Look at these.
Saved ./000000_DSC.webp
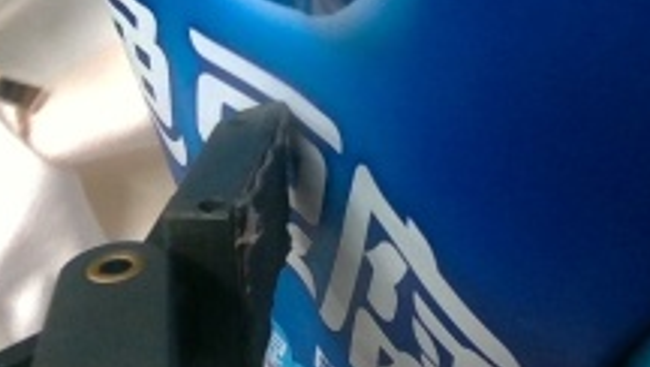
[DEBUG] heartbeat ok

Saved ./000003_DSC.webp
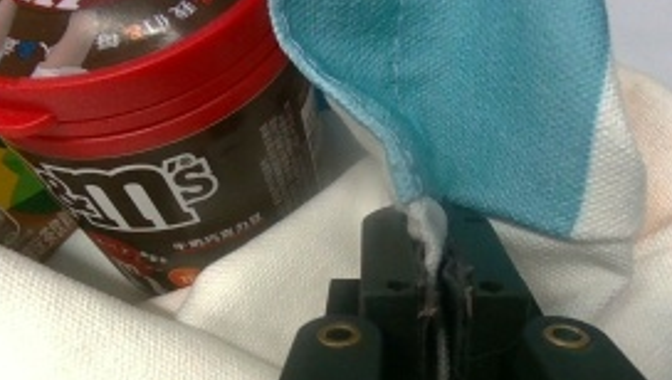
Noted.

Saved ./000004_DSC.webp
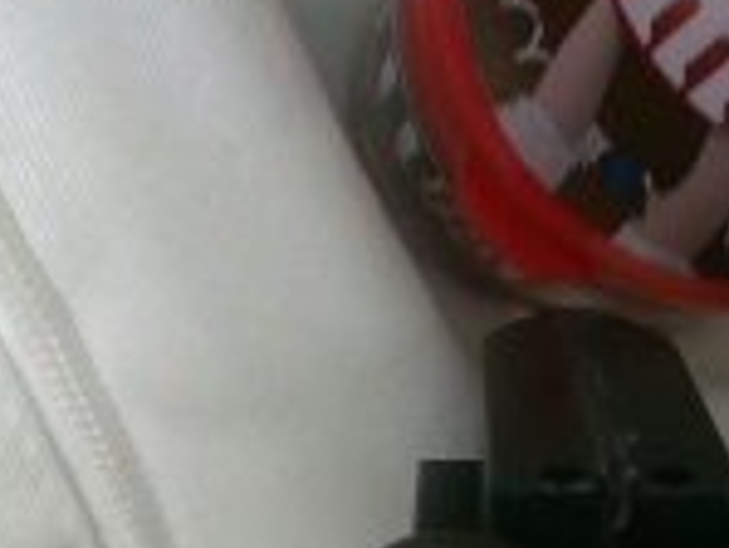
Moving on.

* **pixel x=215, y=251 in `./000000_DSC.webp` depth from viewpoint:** 7.7cm
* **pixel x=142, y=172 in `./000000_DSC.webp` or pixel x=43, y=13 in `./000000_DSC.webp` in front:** Pixel x=43, y=13 in `./000000_DSC.webp`
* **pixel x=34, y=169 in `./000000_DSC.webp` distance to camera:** 21.2cm
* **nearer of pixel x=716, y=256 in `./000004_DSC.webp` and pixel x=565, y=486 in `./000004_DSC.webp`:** Pixel x=565, y=486 in `./000004_DSC.webp`
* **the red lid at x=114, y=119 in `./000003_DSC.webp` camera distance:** 8.8cm
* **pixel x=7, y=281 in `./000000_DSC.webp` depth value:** 21.1cm
